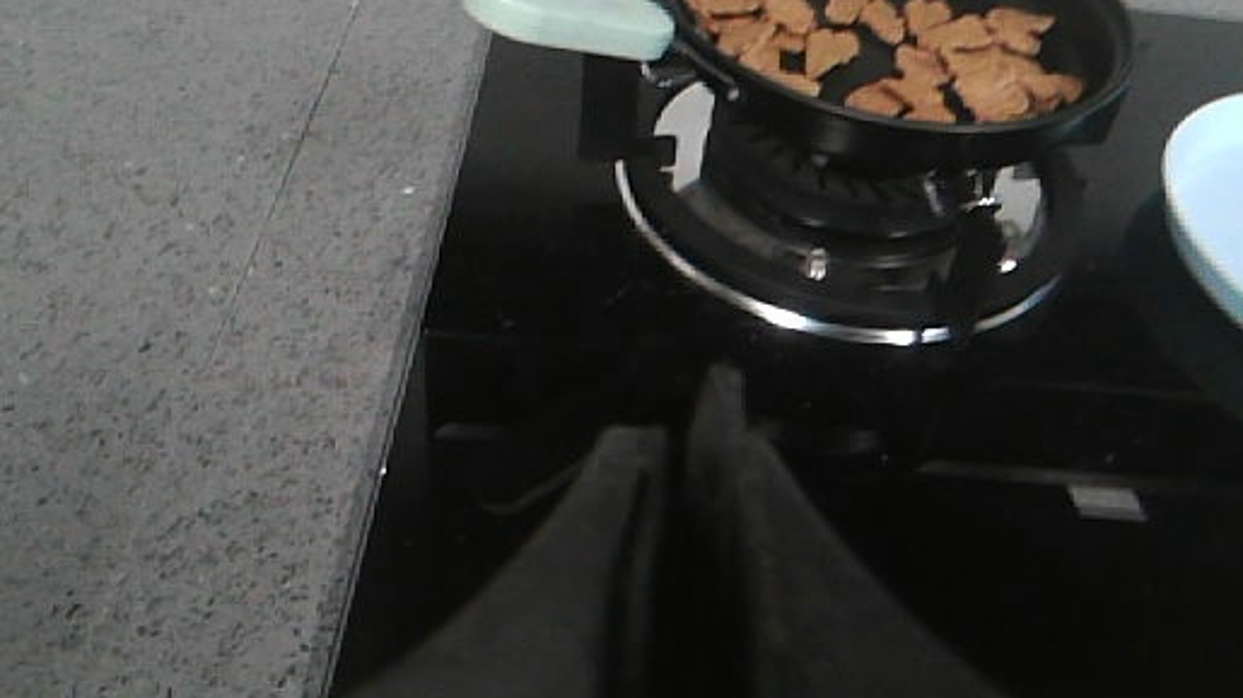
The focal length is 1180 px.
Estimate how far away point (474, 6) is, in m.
0.320
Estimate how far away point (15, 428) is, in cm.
34.1
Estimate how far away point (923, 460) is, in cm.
36.5
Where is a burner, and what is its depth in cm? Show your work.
Location: (817, 247)
Opposite edges: (618, 182), (1061, 269)
Size in pixels = √((1061 − 618)² + (269 − 182)²) = 451 px
Real size ≈ 16.4 cm
Distance from the camera = focal length × real size / size in pixels = 1180 × 16.4 / 451 = 42.9 cm
